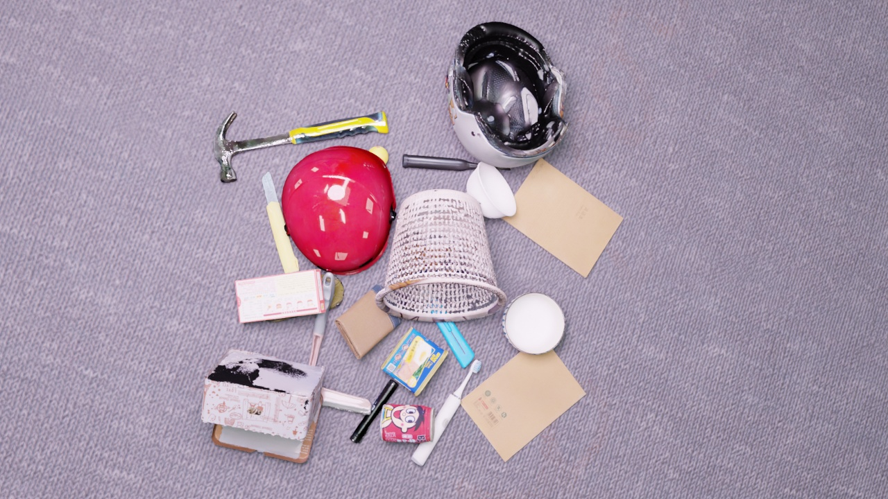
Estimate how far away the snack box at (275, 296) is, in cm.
111.9
